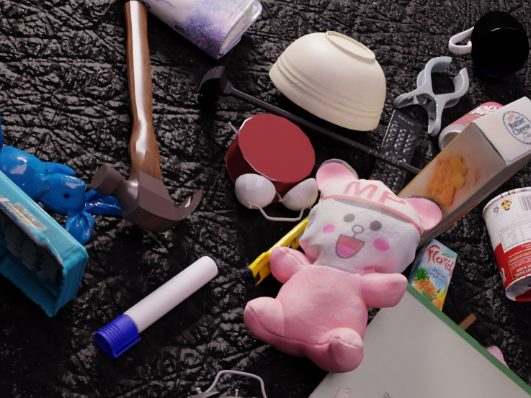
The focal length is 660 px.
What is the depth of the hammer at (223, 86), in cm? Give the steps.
Edges: (199, 88), (419, 169)
Real size across the view ≈ 27.7 cm
Size in the image = √((419 - 199)² + (169 - 88)²) = 234 px
Distance = focal length × real size / size in the image = 660 × 27.7 / 234 = 78.1 cm
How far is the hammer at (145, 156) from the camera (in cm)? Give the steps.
Edges: (124, 6), (188, 216)
Real size across the view ≈ 23.4 cm
Size in the image = √((188 - 124)² + (216 - 6)²) = 220 px
Distance = focal length × real size / size in the image = 660 × 23.4 / 220 = 70.2 cm
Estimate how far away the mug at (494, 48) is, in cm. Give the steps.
Edges: (454, 53), (511, 15)
Real size across the view ≈ 10.8 cm
Size in the image = √((511 - 454)² + (53 - 15)²) = 69 px
Distance = focal length × real size / size in the image = 660 × 10.8 / 69 = 103.3 cm
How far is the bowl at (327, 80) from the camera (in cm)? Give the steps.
Edges: (272, 65), (380, 119)
Real size across the view ≈ 14.8 cm
Size in the image = √((380 - 272)² + (119 - 65)²) = 121 px
Distance = focal length × real size / size in the image = 660 × 14.8 / 121 = 80.7 cm
